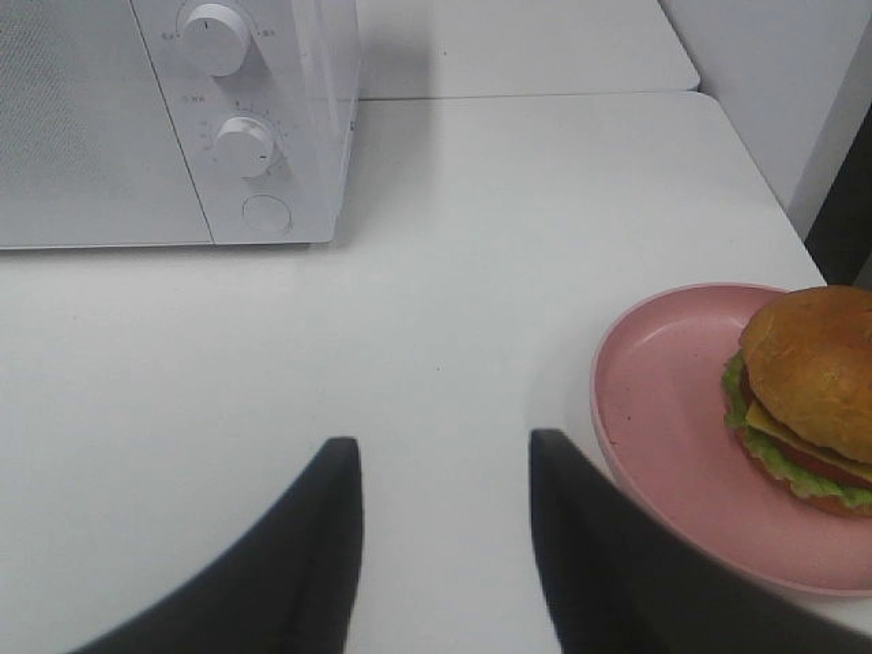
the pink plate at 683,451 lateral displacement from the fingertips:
right 0.15 m
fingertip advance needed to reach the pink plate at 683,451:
0.24 m
